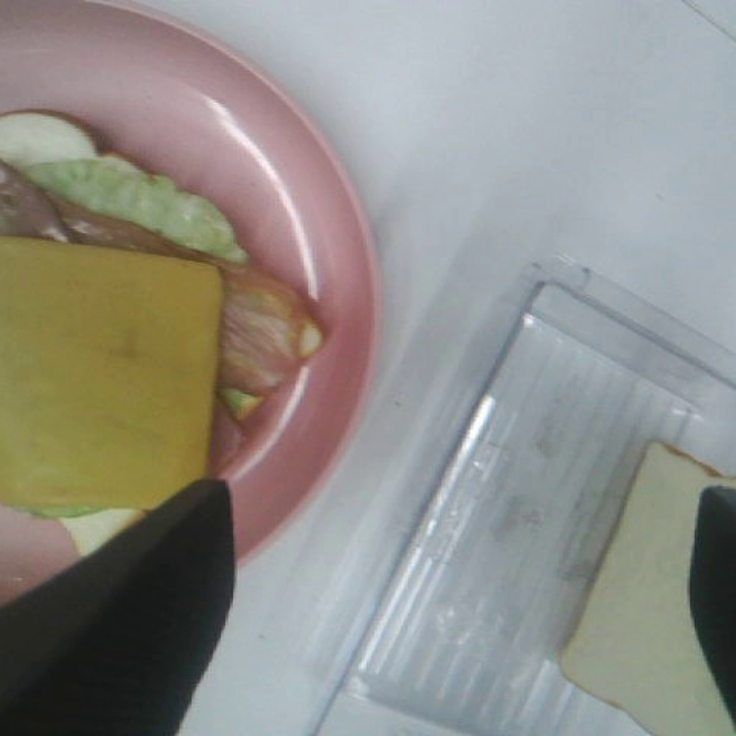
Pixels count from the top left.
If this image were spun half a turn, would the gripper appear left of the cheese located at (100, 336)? Yes.
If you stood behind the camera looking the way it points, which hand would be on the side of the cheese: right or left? Left.
